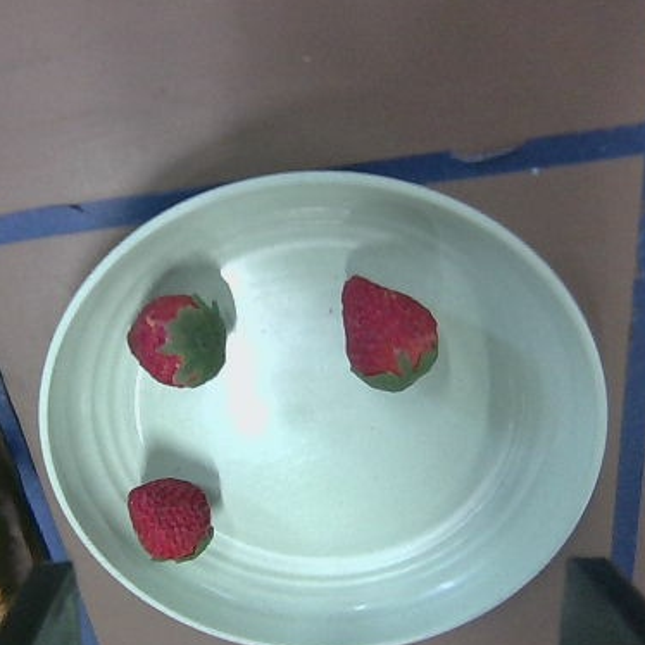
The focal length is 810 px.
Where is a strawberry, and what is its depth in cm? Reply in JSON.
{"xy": [390, 328], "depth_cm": 25.1}
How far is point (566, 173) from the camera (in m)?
0.253
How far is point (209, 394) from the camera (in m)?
0.296
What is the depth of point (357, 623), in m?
0.328
